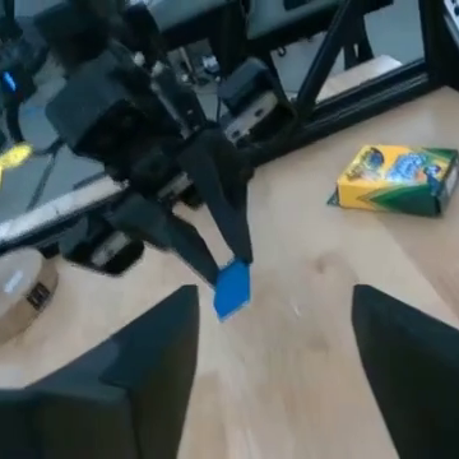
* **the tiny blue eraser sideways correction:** 0.6 in to the left.
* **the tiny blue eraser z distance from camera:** 8.7 in.
